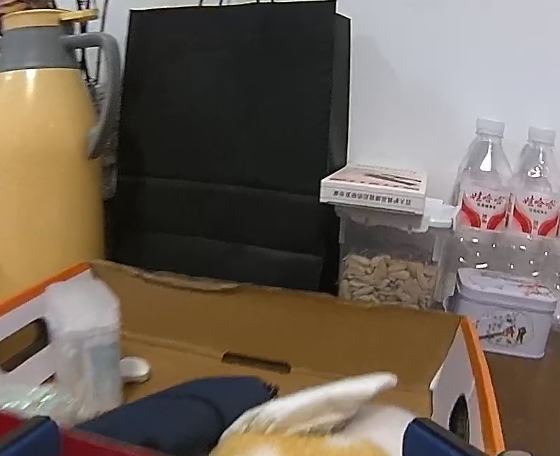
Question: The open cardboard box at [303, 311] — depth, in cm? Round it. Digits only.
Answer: 41

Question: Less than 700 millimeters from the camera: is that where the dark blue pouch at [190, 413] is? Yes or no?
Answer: Yes.

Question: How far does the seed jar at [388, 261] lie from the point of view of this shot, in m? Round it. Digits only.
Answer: 0.51

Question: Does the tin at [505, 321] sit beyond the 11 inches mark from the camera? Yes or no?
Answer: Yes.

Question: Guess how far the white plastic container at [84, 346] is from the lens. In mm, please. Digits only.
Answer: 309

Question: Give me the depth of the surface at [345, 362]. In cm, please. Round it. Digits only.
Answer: 41

